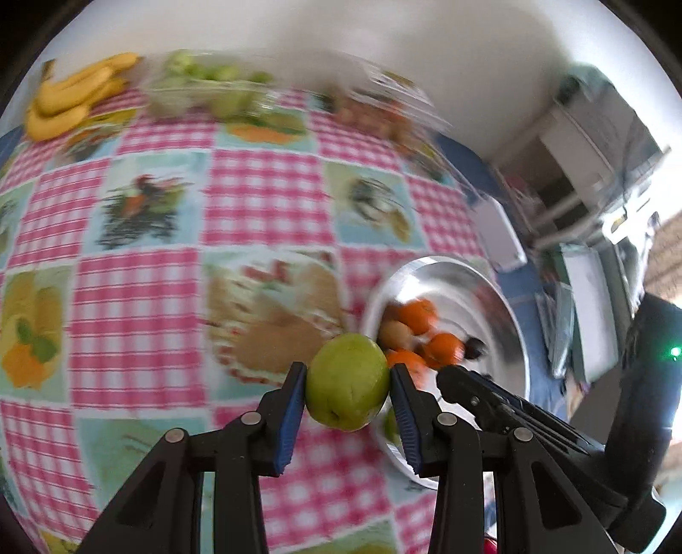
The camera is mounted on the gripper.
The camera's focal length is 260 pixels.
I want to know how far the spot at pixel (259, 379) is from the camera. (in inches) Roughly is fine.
approx. 7 inches
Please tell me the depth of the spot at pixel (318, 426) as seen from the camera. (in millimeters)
approx. 183 millimeters
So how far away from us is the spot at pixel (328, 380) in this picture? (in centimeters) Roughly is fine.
approx. 11 centimeters
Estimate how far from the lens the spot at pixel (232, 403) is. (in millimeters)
approx. 163 millimeters
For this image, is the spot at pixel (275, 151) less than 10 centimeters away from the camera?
no
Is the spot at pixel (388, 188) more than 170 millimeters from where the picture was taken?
yes
